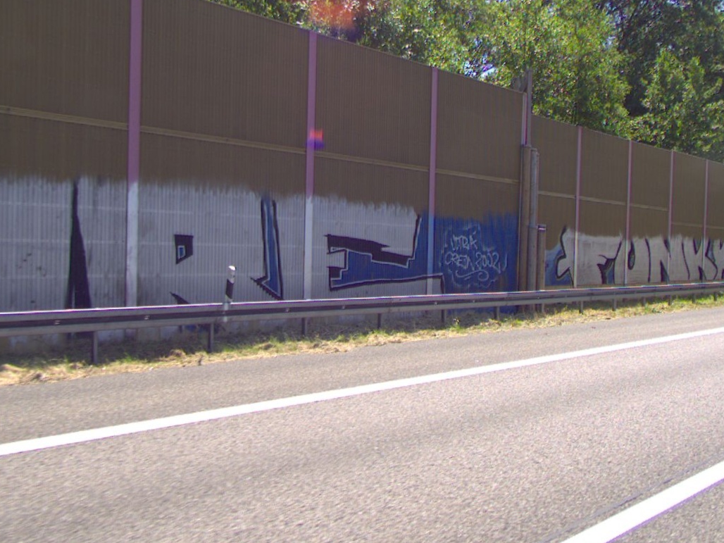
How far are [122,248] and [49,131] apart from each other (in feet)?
7.08

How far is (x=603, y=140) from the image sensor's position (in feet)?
86.9

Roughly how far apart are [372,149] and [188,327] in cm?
589

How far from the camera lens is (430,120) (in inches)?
672

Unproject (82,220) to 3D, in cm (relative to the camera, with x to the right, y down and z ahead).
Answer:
(-450, -80, 1091)

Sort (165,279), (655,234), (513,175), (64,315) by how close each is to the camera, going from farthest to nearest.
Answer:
(655,234)
(513,175)
(165,279)
(64,315)

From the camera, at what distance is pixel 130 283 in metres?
11.6

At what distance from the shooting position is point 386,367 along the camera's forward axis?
31.5 ft

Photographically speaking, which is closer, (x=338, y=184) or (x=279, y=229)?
(x=279, y=229)

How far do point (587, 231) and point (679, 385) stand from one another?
58.9ft

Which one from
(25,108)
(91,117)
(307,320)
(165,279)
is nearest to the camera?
(25,108)

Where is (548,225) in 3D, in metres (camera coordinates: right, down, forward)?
(5.16, -1.27, 20.16)

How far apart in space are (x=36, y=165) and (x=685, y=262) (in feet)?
95.3

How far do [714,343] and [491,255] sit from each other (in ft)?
22.8

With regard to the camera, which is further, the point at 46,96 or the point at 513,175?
the point at 513,175

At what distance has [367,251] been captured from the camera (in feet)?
51.6

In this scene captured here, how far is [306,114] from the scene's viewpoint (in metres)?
14.2

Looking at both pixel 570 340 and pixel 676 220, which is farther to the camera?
pixel 676 220

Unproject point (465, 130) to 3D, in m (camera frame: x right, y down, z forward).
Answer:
(2.60, -3.46, 18.05)

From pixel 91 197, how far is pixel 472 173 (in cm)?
1040

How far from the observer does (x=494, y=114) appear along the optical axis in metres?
18.9

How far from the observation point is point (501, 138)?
1924cm

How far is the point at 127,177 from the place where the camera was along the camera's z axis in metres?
11.5
